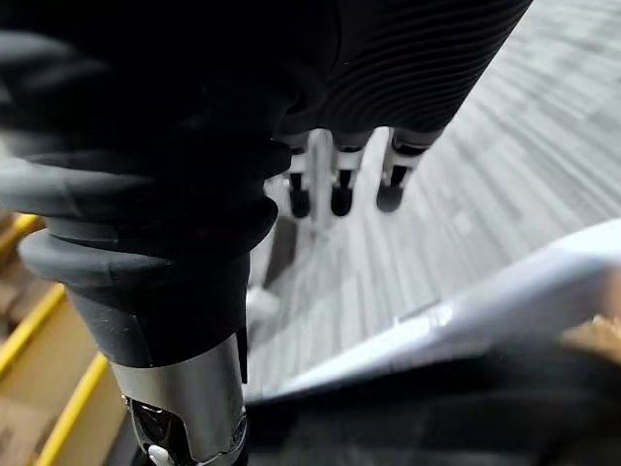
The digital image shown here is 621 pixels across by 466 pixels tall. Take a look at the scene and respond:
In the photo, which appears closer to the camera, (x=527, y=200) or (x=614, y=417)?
(x=614, y=417)

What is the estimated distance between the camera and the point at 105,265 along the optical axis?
59 mm

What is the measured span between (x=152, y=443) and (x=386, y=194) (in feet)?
0.46

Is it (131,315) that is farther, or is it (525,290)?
(525,290)

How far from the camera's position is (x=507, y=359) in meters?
0.10

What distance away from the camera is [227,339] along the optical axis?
8.4cm

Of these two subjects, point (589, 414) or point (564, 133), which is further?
point (564, 133)

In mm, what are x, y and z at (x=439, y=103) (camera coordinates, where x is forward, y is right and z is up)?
(87, 37, 37)

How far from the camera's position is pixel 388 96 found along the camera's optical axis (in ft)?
0.27

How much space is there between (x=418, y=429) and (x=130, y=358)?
95 millimetres

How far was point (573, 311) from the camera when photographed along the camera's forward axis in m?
0.10

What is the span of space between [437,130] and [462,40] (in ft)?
0.12

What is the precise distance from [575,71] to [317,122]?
1045 millimetres

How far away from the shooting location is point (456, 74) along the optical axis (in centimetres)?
7.8

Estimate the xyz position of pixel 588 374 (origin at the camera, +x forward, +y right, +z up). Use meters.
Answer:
(0.084, 0.078, -0.040)

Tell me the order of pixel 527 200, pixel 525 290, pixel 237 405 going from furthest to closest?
pixel 527 200, pixel 525 290, pixel 237 405

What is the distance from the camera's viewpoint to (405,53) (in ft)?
0.22

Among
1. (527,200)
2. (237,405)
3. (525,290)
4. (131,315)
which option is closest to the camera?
(131,315)

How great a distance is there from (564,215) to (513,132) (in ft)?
1.03

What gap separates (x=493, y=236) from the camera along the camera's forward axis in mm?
754

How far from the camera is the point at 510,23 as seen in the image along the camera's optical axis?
0.235ft

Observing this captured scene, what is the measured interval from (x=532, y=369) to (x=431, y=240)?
861mm

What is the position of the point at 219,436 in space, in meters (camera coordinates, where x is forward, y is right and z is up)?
(0.088, -0.027, -0.062)
